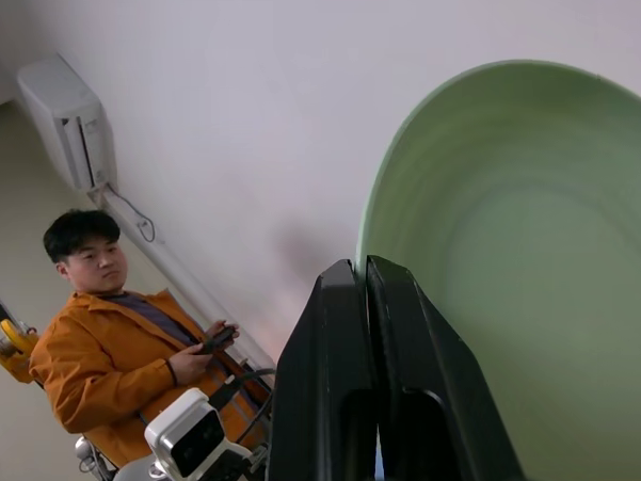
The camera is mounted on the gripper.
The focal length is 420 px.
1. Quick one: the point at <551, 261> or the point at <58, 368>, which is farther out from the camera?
It's the point at <58, 368>.
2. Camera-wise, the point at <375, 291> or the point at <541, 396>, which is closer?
I'd say the point at <375, 291>.
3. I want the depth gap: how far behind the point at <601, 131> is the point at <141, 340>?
The point at <141, 340> is farther by 90.3 centimeters.
